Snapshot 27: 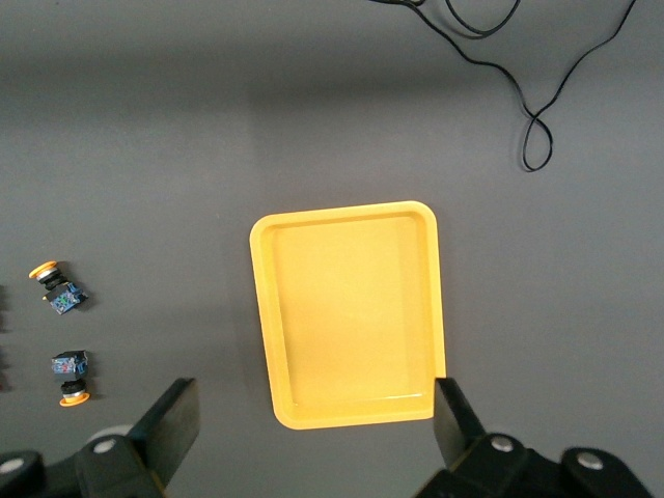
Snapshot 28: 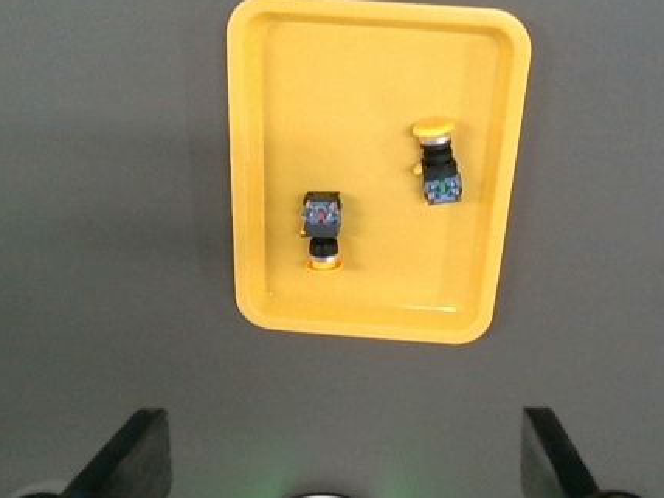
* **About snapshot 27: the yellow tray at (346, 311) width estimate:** 26.5 cm
